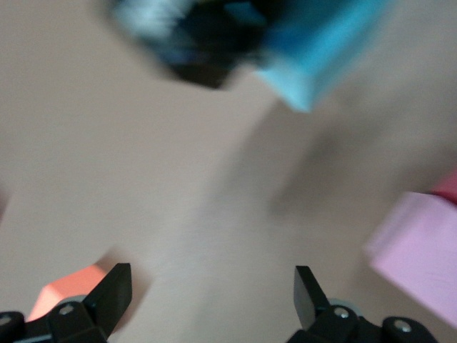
Question: How far off is the pink block located at [411, 250] from the hand's fingertips?
(A) 0.562 meters
(B) 0.227 meters
(C) 0.357 meters
(D) 0.144 meters
Answer: (D)

Question: what depth is the orange block located at [80, 282] at
(A) 0.548 meters
(B) 0.285 meters
(C) 1.056 meters
(D) 2.032 meters
Answer: (B)

Question: Determine the lateral and vertical displacement of the end effector required to align it with the orange block located at [80, 282] in the tool frame.
(A) 0.146 meters to the right, 0.060 meters up
(B) 0.146 meters to the left, 0.060 meters down
(C) 0.146 meters to the right, 0.060 meters down
(D) 0.146 meters to the left, 0.060 meters up
Answer: (B)

